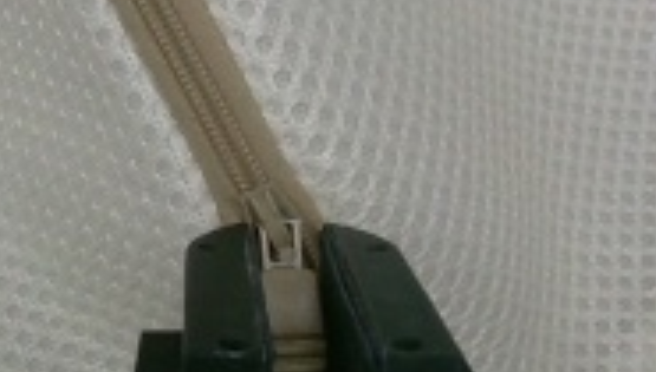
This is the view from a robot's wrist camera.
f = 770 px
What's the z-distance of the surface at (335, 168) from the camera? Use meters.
0.102
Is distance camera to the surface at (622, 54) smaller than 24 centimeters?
Yes.
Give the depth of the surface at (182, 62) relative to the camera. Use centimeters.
9.7
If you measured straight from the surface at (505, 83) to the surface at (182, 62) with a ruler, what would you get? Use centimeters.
6.5
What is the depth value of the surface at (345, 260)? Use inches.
3.5
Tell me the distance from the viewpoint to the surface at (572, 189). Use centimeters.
14.2
